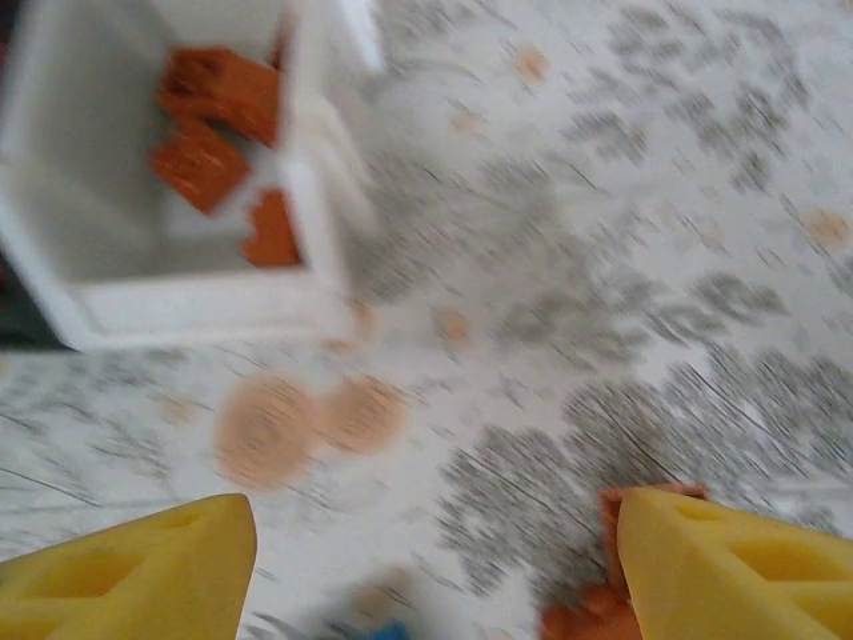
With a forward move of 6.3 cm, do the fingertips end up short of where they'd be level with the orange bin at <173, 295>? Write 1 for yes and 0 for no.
1
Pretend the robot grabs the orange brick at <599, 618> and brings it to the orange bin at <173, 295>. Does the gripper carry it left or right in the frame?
Left
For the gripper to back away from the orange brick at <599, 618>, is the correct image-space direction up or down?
Up
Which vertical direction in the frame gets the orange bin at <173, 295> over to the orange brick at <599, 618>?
Down
